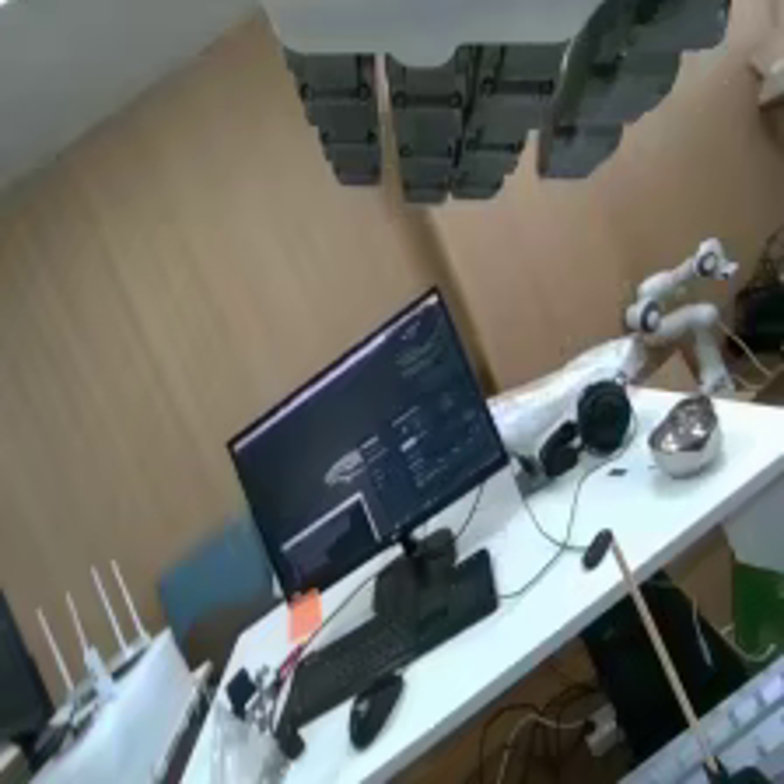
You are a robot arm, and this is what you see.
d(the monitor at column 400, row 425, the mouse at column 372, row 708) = 443 millimeters
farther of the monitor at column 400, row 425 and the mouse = The monitor
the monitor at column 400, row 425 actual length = 539 millimeters
